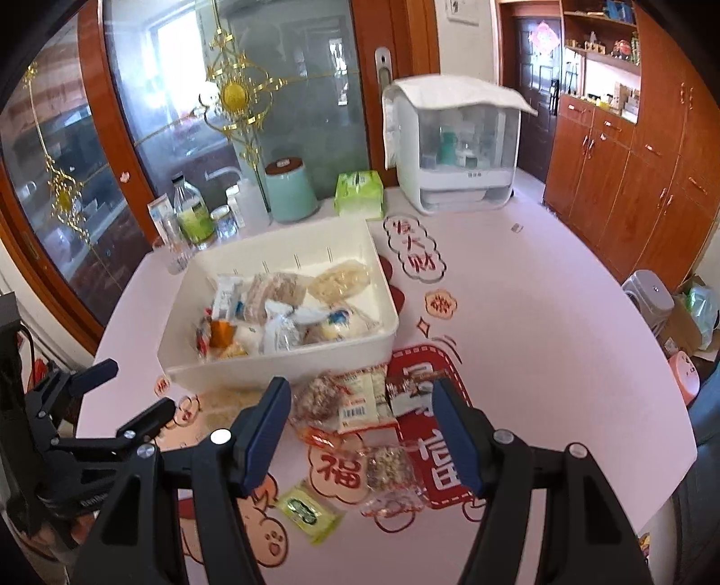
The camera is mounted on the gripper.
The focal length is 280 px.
**Question:** the spot at pixel (321, 93) further than 80 centimeters from cam
Reply YES or NO.
**Answer:** NO

**Question:** Give the depth of the spot at pixel (395, 533) relative to the camera. In centimetres, please.
**Answer:** 21.6 centimeters

**Question:** Which one is farther, camera-wise: the spot at pixel (366, 326) or the spot at pixel (392, 253)?
**Answer:** The spot at pixel (392, 253)

**Question:** From the camera, how far is the spot at pixel (195, 114) in centimetres?
**Answer:** 43.9 centimeters

**Question:** Quick one: the spot at pixel (179, 313) or the spot at pixel (484, 164), which is farther out from the camera?
**Answer:** The spot at pixel (484, 164)

